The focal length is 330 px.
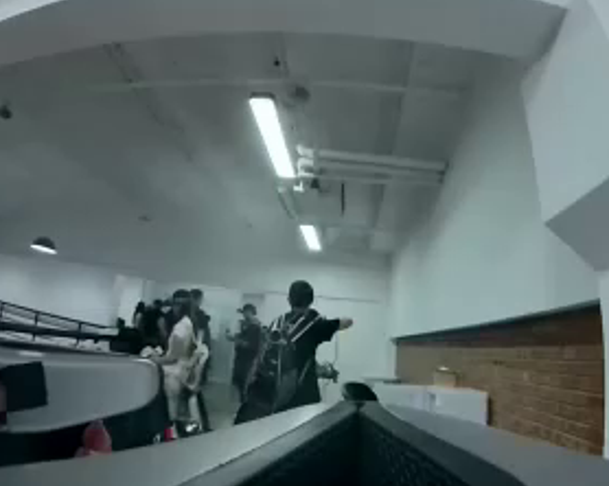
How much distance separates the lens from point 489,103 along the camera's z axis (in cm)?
167.6

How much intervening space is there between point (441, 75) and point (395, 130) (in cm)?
79.9

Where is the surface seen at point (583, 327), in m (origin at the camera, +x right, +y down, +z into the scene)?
(1.001, 0.321, 0.921)

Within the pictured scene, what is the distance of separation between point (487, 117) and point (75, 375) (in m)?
2.151

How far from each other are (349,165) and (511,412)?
2.222 m

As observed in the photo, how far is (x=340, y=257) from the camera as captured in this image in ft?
18.286

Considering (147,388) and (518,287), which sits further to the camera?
(518,287)

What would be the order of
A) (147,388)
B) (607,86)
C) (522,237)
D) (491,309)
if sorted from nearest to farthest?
(147,388) < (607,86) < (522,237) < (491,309)

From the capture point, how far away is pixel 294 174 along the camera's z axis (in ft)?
10.337

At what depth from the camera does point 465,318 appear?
188.4cm

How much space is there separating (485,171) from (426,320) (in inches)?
68.03

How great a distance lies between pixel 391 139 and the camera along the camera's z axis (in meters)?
3.018

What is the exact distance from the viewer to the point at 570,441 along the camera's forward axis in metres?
0.882

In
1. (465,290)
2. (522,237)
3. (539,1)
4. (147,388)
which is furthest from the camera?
(465,290)

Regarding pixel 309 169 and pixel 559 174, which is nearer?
pixel 559 174

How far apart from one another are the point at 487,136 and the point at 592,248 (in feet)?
4.265

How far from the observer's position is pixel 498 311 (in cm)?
142.7

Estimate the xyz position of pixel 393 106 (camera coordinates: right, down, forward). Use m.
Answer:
(0.733, -1.187, 2.643)

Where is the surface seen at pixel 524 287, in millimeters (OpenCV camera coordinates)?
(912, 196, 1183)

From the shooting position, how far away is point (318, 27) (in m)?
0.897

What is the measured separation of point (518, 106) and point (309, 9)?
1112mm

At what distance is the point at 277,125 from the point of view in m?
2.559

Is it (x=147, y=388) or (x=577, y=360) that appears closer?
(x=147, y=388)
